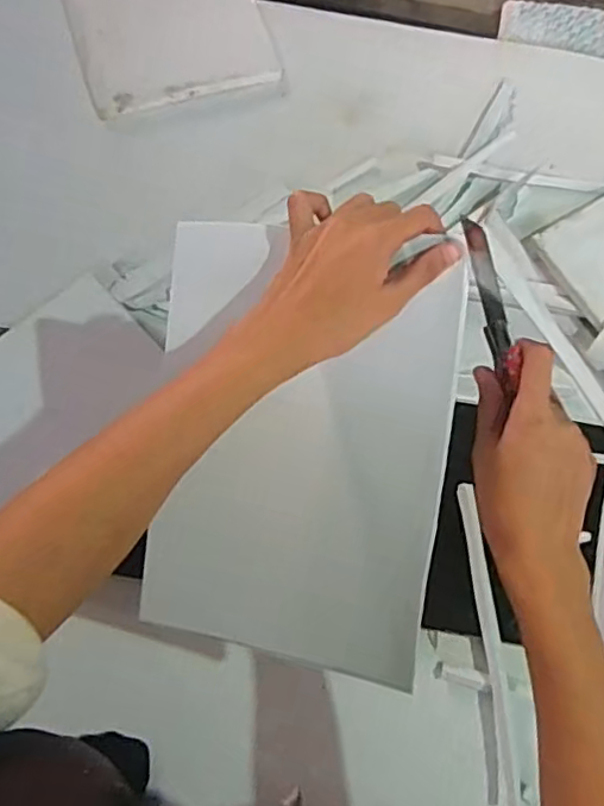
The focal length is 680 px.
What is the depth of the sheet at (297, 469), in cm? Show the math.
Endpoints: (280, 226), (221, 639)
True size ≈ 26.1 cm
Apparent size = √((280 − 221)² + (639 − 226)²) = 417 px
Depth = focal length × true size ÷ apparent size = 680 × 26.1 ÷ 417 = 42.6 cm
